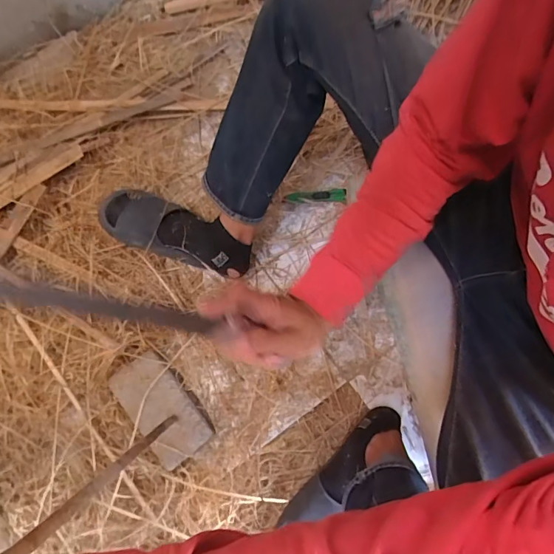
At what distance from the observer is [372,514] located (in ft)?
0.962

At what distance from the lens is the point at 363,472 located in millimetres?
643

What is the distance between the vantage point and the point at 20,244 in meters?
0.880

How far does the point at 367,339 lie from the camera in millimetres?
859

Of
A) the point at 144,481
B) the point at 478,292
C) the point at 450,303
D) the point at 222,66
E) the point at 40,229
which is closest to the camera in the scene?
the point at 478,292

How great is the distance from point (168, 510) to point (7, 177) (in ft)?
2.569

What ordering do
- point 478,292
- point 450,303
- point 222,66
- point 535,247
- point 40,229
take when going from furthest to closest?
point 222,66 → point 40,229 → point 450,303 → point 478,292 → point 535,247

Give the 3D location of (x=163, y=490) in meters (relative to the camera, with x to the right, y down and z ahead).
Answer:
(-0.212, 0.398, 0.776)

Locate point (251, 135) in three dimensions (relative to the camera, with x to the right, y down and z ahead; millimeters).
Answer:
(-40, -221, 650)

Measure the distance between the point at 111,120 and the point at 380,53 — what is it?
68.1 cm

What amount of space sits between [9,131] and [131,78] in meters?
0.301

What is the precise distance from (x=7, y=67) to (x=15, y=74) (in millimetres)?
21

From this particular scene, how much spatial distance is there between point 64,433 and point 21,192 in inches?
20.57

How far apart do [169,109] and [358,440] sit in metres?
0.822

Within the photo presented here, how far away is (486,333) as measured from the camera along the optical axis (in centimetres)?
49.4

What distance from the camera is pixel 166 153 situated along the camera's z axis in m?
0.963

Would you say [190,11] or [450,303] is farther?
[190,11]

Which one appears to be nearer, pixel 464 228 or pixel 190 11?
pixel 464 228

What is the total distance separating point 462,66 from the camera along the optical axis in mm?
340

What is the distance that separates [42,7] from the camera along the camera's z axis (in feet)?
3.203

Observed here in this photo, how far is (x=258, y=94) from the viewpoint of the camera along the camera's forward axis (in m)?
0.619

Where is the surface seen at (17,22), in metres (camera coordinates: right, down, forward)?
(-0.614, -0.602, 0.983)

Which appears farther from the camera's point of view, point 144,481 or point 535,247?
point 144,481
